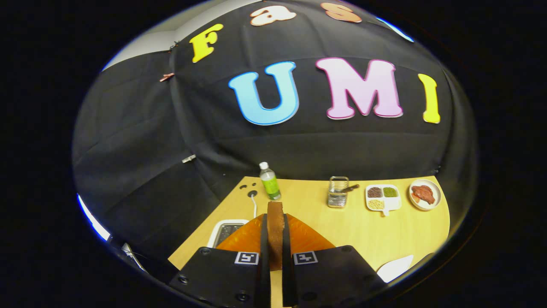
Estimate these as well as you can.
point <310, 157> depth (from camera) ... 0.657 metres
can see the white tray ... Y
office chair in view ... N
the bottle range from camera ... 0.558 metres
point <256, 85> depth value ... 0.539 metres
